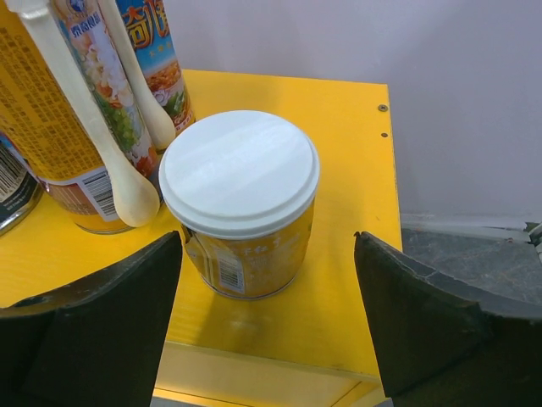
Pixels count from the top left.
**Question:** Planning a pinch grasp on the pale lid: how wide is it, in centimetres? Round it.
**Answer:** 6 cm

